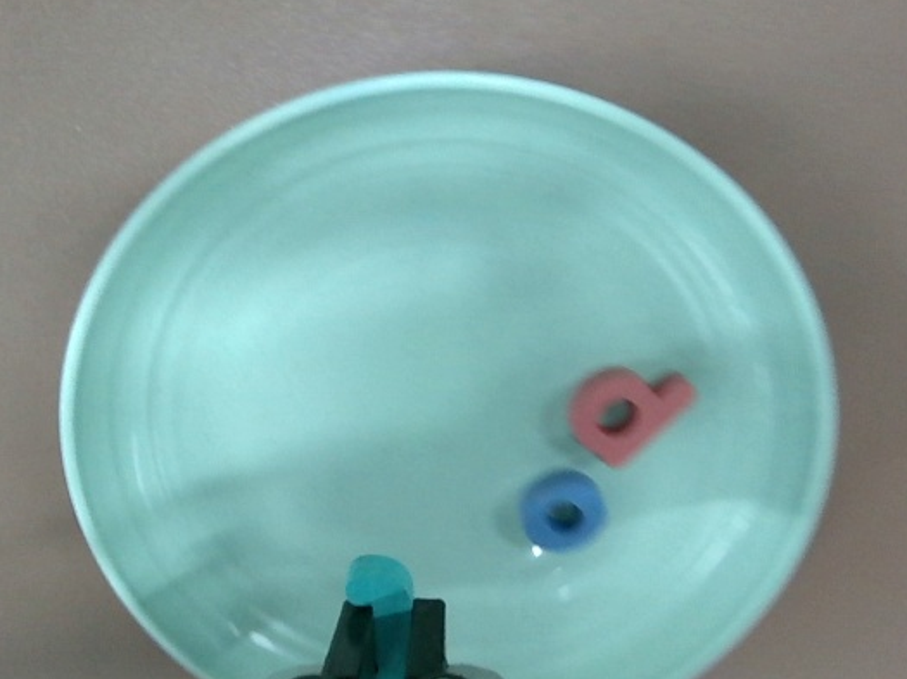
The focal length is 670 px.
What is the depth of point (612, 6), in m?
0.16
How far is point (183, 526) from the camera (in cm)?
19.2
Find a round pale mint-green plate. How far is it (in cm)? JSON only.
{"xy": [337, 334], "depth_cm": 18.2}
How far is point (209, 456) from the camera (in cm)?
19.2
